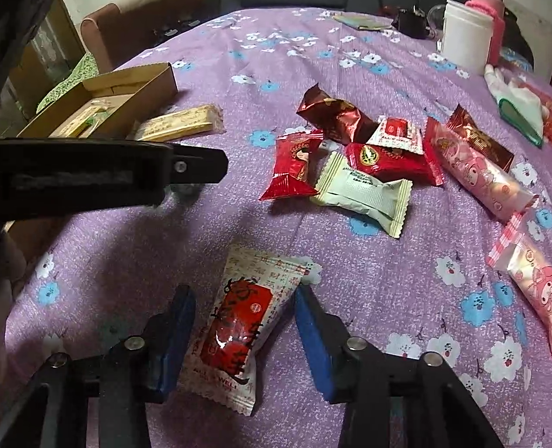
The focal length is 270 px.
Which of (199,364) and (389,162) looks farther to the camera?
(389,162)

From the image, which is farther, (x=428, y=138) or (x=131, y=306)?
(x=428, y=138)

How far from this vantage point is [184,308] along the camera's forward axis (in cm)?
9.8

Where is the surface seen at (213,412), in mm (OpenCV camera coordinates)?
(-26, 87, 98)

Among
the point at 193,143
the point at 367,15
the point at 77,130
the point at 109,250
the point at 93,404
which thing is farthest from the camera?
the point at 367,15

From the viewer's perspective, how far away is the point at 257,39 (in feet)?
1.229

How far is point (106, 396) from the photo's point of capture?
0.156 ft

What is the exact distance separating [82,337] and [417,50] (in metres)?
0.525

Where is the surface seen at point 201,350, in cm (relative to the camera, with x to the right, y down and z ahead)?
(-3.3, 5.9, 11.1)

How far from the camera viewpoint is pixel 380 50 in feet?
1.013

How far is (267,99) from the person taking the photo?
0.242 meters

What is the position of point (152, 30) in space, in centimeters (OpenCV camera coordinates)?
(-63.6, -107.0, 106.8)

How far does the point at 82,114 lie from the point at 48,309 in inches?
10.51

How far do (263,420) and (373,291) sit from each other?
3.21 inches

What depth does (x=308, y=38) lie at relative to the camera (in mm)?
356

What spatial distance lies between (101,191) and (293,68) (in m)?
0.287

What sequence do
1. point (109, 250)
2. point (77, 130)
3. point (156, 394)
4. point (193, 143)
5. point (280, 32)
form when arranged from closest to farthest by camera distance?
point (156, 394)
point (109, 250)
point (193, 143)
point (77, 130)
point (280, 32)

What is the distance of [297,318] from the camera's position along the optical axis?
11.5 cm

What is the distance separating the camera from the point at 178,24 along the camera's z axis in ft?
3.710

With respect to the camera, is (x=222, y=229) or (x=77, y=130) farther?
(x=77, y=130)

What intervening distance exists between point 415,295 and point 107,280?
0.586ft

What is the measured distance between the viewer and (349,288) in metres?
0.131

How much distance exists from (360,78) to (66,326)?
34.3 centimetres
